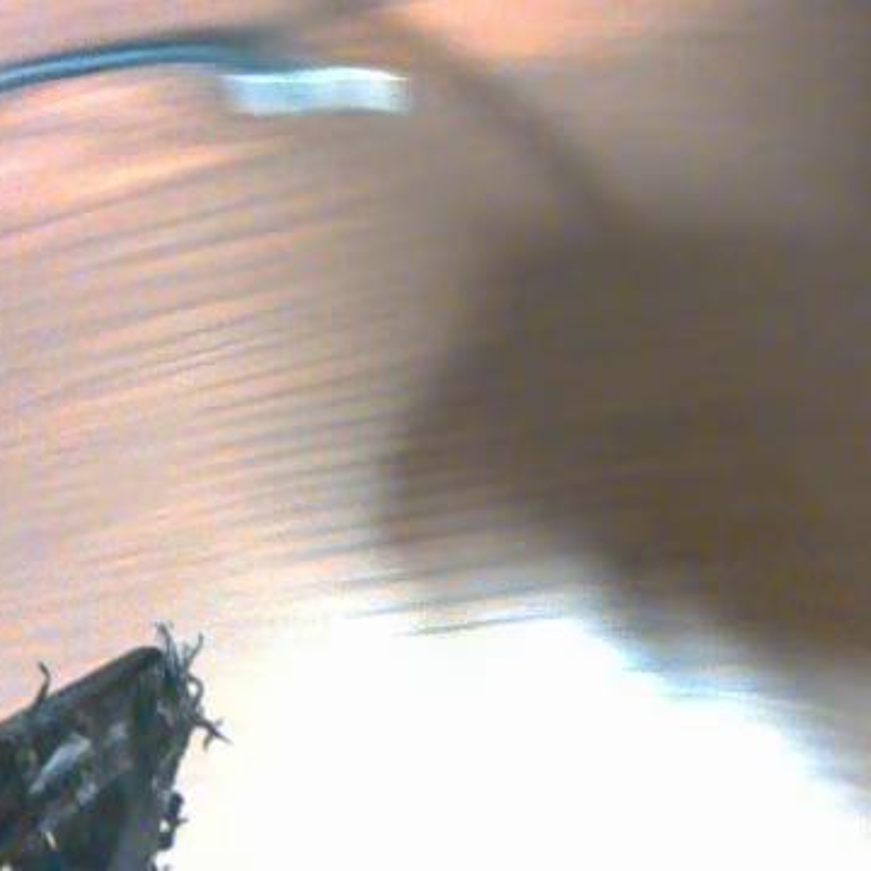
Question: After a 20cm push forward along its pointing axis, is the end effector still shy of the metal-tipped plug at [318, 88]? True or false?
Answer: False.

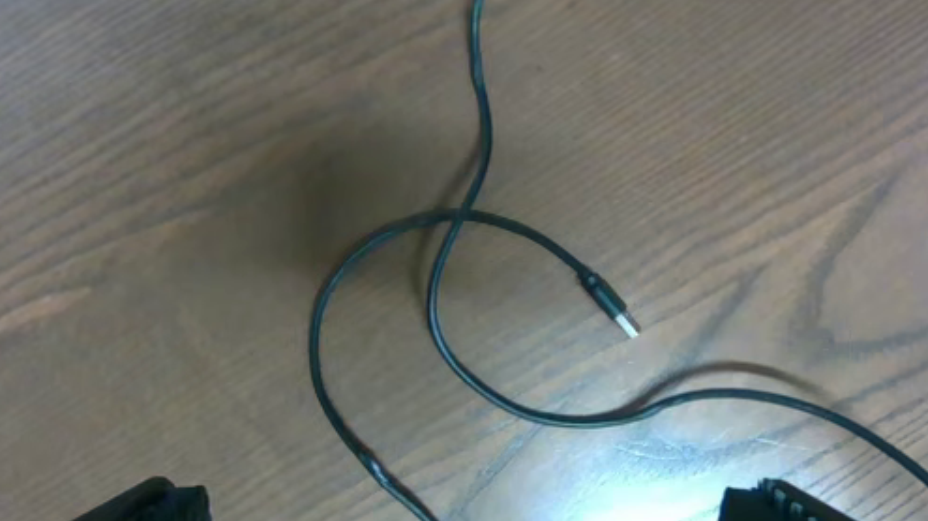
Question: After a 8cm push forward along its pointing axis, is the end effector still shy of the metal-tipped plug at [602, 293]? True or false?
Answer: True.

